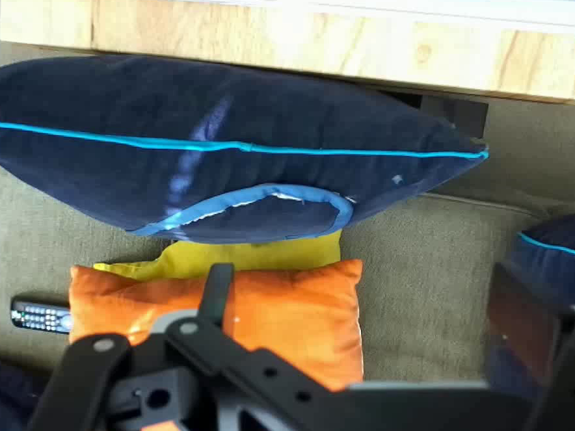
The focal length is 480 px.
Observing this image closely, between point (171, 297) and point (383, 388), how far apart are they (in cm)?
51.1

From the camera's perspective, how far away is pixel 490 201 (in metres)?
0.717

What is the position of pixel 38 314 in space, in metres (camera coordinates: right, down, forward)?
(-0.407, 0.163, 0.769)

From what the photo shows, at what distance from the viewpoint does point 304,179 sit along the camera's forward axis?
0.414 m

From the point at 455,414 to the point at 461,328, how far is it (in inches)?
26.90

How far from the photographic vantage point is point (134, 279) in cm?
70.0

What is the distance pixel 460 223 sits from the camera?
706 millimetres

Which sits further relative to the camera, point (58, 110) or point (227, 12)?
point (227, 12)

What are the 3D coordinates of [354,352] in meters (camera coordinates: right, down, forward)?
(0.084, 0.172, 0.599)

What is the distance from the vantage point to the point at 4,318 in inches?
31.38

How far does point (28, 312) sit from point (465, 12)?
2.482 feet

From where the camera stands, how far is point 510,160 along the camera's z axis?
3.547 ft

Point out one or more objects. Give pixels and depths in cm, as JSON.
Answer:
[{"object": "black remote", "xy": [40, 316], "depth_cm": 76.9}]

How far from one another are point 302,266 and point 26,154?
0.370 meters

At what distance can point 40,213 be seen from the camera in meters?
0.764

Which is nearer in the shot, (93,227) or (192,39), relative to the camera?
(192,39)

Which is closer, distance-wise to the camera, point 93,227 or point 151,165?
point 151,165

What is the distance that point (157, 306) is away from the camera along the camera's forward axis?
572 mm
